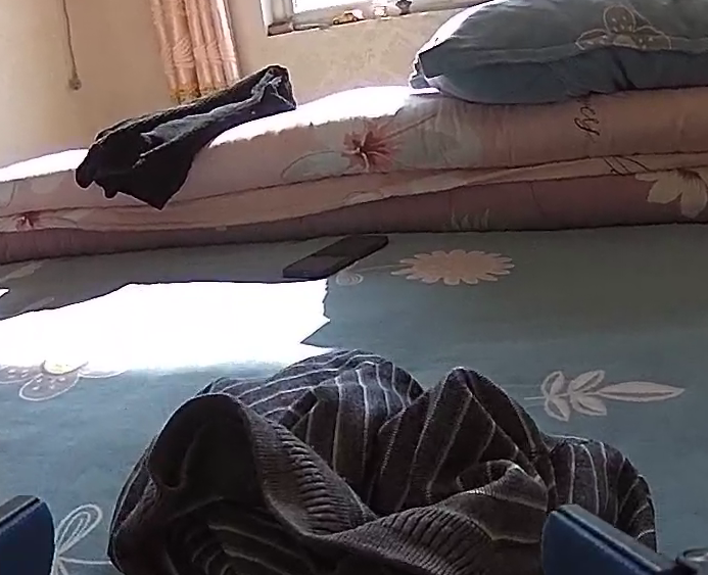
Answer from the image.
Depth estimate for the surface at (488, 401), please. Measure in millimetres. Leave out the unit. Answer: 348
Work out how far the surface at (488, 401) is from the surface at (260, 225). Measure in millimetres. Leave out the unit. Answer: 904
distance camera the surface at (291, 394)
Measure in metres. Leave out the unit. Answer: 0.41
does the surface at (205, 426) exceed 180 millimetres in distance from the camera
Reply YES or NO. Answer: YES.
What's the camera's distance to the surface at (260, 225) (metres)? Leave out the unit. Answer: 1.21
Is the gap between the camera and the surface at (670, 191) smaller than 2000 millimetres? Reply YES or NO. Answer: YES.
